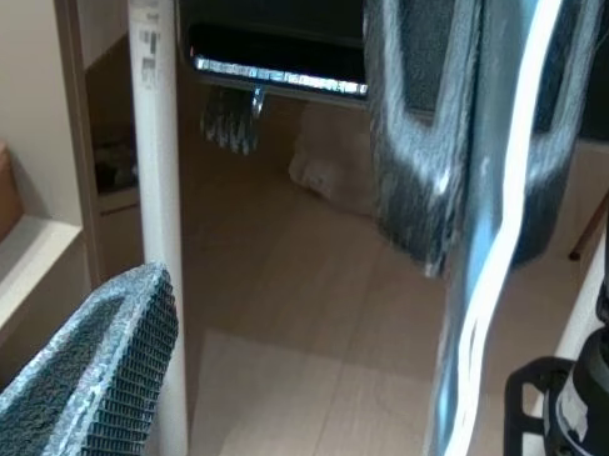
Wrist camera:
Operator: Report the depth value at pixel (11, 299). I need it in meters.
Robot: Approx. 0.80 m.
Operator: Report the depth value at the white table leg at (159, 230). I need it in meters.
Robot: Approx. 0.89 m.
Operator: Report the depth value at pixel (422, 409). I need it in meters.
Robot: Approx. 1.29 m.
